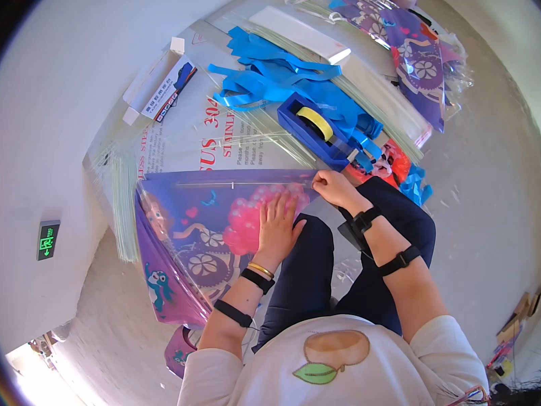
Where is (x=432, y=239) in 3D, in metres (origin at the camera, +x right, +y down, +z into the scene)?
(0.356, 0.081, 0.353)

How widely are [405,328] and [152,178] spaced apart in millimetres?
726

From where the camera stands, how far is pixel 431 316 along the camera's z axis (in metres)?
0.21

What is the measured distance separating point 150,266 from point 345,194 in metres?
0.61

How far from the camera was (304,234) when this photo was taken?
48.8cm

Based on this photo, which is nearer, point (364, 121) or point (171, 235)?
point (364, 121)

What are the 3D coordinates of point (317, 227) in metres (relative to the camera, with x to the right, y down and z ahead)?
(0.117, 0.061, 0.506)

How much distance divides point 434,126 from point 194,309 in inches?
37.09

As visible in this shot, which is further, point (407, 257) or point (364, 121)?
point (364, 121)

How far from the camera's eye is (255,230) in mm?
537

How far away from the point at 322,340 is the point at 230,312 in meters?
0.20

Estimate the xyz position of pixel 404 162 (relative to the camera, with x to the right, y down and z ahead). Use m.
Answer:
(0.584, -0.180, 0.768)

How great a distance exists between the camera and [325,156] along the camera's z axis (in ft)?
1.50

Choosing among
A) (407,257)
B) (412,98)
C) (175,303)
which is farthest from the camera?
(175,303)

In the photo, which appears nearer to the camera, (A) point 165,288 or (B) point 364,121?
(B) point 364,121

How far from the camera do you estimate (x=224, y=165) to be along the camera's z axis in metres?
0.54

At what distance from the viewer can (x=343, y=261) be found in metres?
0.96

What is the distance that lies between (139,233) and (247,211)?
1.234 ft

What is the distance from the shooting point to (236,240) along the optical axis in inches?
21.54

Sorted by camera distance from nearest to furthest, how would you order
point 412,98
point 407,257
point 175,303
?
1. point 407,257
2. point 412,98
3. point 175,303

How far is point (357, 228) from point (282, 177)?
0.785 ft

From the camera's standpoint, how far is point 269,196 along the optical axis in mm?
531

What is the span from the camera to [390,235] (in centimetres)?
31.2
